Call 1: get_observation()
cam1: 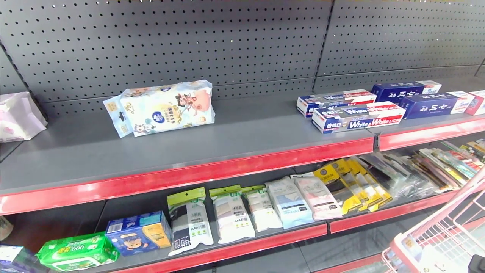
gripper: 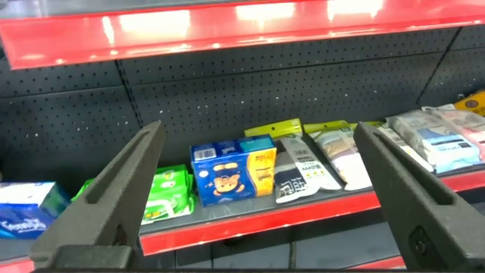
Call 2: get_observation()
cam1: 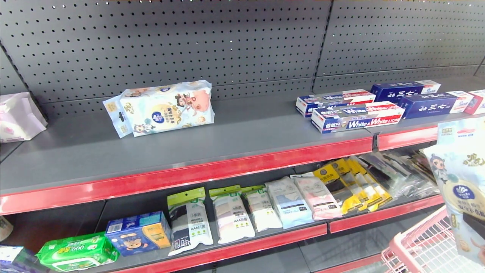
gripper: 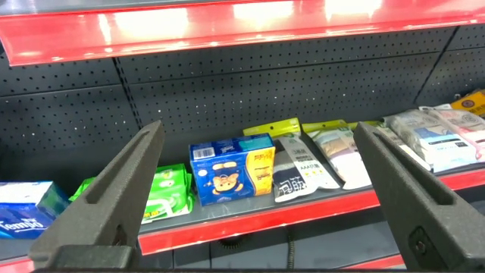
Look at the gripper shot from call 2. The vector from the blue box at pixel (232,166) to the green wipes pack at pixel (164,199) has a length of 14.2 centimetres.
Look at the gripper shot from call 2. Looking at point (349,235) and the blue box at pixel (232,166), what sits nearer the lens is the blue box at pixel (232,166).
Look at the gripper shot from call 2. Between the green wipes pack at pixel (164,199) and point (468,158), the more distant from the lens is point (468,158).
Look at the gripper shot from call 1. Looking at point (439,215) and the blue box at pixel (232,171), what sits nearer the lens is point (439,215).
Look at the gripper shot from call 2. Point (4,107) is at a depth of 52.7 centimetres.
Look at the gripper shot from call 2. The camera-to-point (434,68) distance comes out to 70.7 centimetres.
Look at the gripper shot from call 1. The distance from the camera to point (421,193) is 8.3 centimetres.
